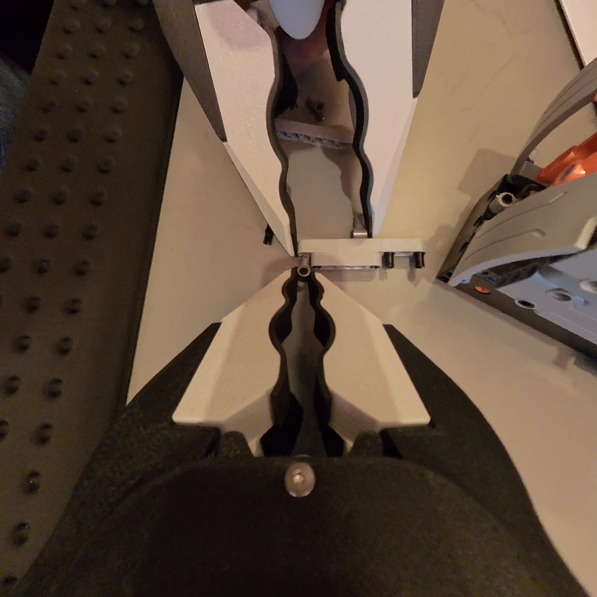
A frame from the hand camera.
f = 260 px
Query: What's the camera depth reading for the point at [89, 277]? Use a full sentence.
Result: From the viewpoint of this photo, the point at [89, 277] is 5.9in away.
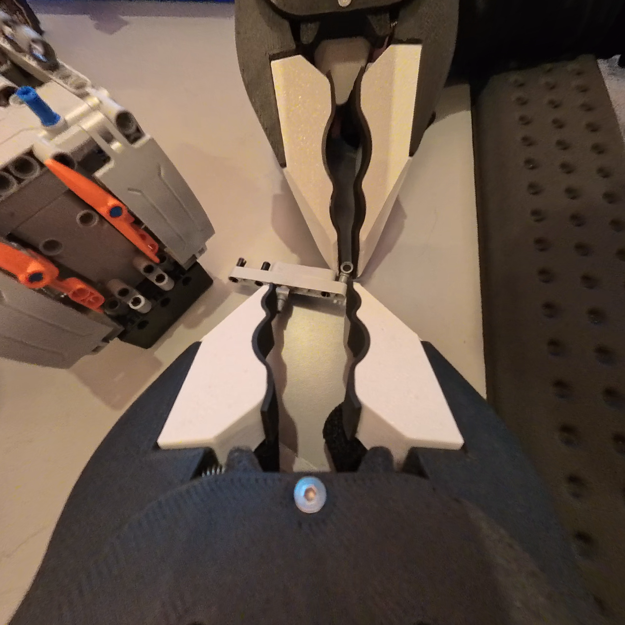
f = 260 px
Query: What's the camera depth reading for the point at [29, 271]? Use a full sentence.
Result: From the viewpoint of this photo, the point at [29, 271] is 3.3in away.
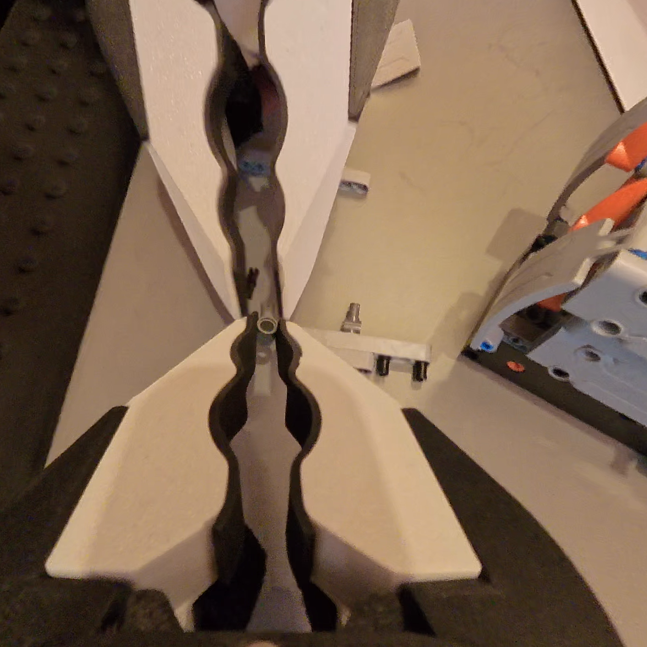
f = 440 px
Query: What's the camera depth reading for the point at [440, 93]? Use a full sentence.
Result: From the viewpoint of this photo, the point at [440, 93] is 11.2in away.
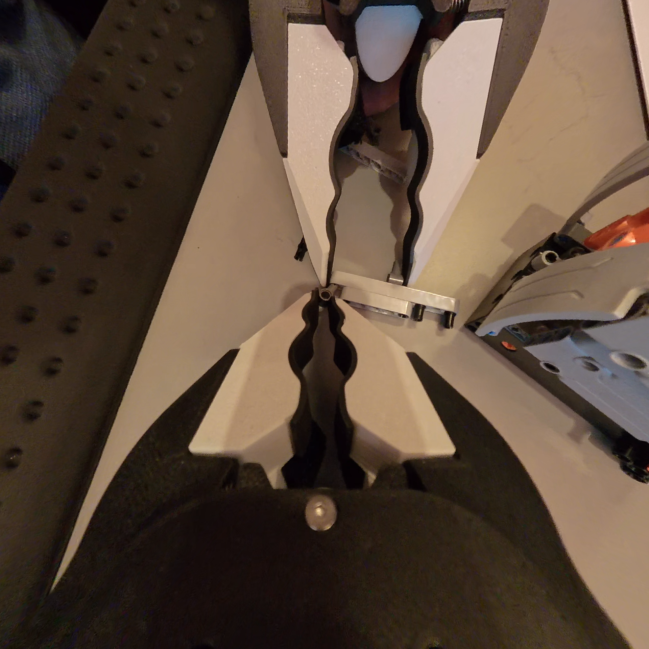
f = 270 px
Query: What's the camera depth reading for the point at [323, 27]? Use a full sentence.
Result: From the viewpoint of this photo, the point at [323, 27] is 3.7in away.
